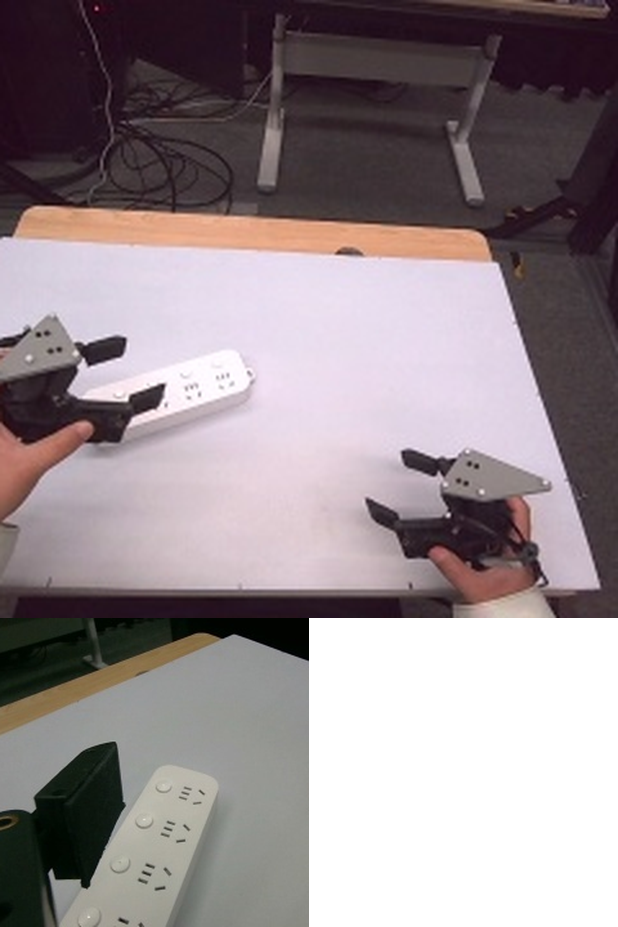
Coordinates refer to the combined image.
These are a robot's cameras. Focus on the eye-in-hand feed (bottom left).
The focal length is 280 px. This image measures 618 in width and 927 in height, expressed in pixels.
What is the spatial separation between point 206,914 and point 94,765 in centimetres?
17.7

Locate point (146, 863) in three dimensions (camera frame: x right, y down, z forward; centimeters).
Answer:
(-0.6, 7.0, 21.7)

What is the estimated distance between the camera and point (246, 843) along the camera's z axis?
253mm

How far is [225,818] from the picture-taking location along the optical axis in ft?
0.903

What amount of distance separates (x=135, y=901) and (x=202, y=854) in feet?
0.260

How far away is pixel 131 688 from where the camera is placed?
47.0cm

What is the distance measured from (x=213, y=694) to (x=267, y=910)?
33.3cm

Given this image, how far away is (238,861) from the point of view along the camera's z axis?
0.242 metres

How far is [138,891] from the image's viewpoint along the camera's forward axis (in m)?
0.202

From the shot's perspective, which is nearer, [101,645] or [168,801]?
[168,801]

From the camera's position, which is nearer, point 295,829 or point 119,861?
point 119,861

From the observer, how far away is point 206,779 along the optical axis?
27.2 cm

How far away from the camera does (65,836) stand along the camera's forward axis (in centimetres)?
7.8

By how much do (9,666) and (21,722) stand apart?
76.60 inches

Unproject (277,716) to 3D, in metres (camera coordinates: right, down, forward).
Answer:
(0.182, -0.083, 0.391)

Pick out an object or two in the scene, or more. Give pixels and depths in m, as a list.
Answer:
- strip (147, 852): 0.223 m

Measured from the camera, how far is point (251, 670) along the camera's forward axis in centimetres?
49.9

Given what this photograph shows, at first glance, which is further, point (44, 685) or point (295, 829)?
point (44, 685)
